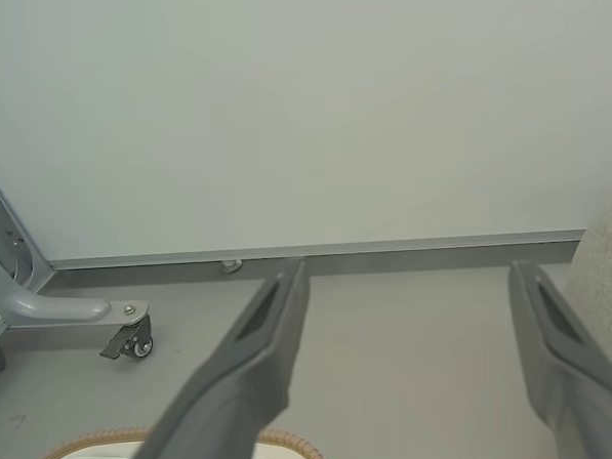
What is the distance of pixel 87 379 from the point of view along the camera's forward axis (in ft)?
2.58

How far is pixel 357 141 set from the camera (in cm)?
67.5

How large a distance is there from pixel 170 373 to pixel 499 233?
519mm

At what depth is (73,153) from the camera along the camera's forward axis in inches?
30.44

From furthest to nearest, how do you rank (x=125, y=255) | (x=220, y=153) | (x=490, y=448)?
(x=125, y=255) > (x=220, y=153) > (x=490, y=448)

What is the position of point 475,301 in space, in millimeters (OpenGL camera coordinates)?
(252, -109, -721)

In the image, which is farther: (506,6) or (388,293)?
(388,293)

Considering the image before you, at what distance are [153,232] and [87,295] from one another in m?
0.22

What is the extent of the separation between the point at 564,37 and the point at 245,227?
20.32 inches

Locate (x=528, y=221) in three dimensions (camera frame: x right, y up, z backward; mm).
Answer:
(325, 11, -696)

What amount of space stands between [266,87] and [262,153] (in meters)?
0.10

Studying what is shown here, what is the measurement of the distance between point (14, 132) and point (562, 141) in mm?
754

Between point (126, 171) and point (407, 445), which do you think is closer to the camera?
point (407, 445)

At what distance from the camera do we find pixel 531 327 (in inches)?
3.42

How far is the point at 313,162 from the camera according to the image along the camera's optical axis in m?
0.71

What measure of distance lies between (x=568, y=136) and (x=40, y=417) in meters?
0.81

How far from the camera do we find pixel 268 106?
2.200 feet

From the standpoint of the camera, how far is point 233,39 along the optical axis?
629 mm

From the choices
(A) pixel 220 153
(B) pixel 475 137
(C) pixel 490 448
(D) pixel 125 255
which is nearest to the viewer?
(C) pixel 490 448

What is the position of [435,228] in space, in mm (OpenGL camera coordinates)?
(194, 0, -734)

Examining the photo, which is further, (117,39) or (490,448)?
(117,39)

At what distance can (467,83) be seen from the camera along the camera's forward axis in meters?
0.60

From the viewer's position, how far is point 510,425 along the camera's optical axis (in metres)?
0.55
